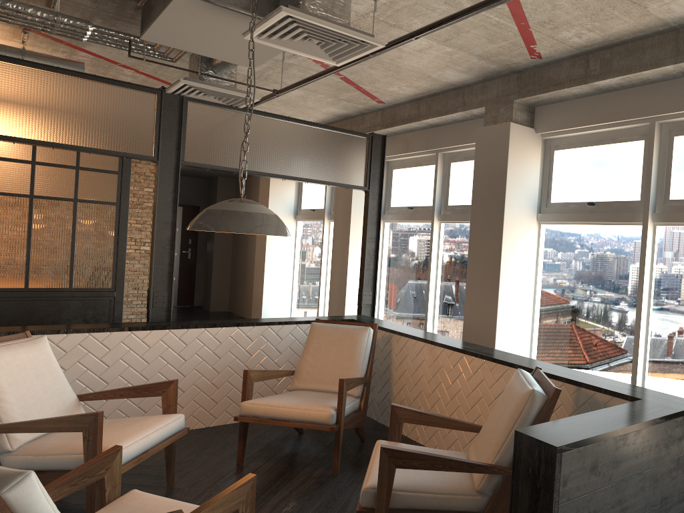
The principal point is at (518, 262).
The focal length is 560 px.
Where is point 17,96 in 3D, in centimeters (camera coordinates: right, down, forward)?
(-370, -122, 410)

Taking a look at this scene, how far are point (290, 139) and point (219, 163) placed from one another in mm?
713

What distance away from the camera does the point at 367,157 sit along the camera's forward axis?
19.9ft

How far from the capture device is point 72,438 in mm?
2906

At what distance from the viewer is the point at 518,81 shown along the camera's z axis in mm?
4812

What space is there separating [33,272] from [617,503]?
5553 mm

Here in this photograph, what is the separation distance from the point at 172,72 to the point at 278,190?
11.6ft

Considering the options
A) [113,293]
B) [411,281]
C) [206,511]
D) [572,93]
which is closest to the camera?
[206,511]

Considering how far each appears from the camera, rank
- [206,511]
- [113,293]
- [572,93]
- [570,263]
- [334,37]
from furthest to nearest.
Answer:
1. [113,293]
2. [570,263]
3. [572,93]
4. [334,37]
5. [206,511]

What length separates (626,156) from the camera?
14.8 feet

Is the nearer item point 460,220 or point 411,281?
point 460,220

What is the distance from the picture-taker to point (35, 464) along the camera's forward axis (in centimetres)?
274

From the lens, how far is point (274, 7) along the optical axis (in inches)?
134

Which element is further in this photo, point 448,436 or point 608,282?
point 608,282

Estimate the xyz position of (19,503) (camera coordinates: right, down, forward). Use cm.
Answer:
(-129, 63, 144)

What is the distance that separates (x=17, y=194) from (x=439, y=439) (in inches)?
171

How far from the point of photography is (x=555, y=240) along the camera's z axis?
16.5 feet

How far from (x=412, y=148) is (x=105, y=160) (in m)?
2.98

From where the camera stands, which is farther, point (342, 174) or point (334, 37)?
point (342, 174)

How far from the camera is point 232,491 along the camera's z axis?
6.63 ft

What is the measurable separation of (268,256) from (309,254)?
0.68 m

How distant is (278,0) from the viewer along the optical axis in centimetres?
341

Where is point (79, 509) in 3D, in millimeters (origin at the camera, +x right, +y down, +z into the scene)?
(-2374, 1345, 3015)
